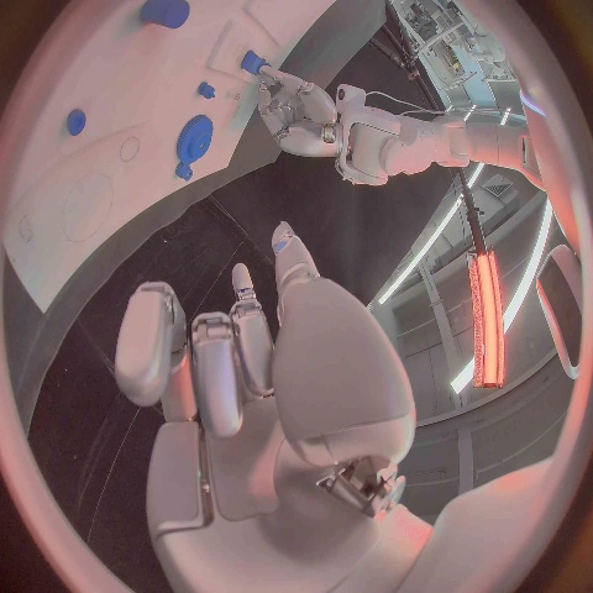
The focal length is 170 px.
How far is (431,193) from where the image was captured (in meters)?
0.708

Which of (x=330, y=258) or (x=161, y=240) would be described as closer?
(x=161, y=240)

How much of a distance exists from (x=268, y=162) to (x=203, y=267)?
48.3 cm

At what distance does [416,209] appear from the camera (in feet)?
2.532

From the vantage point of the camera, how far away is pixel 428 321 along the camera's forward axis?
232.1cm

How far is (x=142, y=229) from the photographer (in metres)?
0.197

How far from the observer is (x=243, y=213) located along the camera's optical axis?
816 millimetres

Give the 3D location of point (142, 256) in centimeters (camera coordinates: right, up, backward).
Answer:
(-54.6, 11.9, -47.7)

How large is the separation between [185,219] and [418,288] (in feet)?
11.435

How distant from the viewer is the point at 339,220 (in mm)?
840

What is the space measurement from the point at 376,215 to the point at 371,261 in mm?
239

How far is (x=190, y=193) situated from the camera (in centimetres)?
27.4

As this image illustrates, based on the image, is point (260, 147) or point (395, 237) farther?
point (395, 237)

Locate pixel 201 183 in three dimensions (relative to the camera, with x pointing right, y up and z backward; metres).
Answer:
(-0.181, 0.186, -0.289)

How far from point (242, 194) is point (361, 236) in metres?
0.666

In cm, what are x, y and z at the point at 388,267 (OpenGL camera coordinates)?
(64.8, 15.3, -99.0)

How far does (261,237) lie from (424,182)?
38.34 inches

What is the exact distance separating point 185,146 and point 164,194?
0.077 m

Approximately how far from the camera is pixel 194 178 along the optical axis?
252 mm

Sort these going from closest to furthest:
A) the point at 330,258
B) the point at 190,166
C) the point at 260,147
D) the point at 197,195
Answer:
the point at 190,166, the point at 197,195, the point at 260,147, the point at 330,258

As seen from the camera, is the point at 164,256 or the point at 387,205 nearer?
the point at 164,256

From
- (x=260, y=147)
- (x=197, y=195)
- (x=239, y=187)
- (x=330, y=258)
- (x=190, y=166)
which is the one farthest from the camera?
(x=330, y=258)

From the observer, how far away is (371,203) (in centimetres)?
77.9
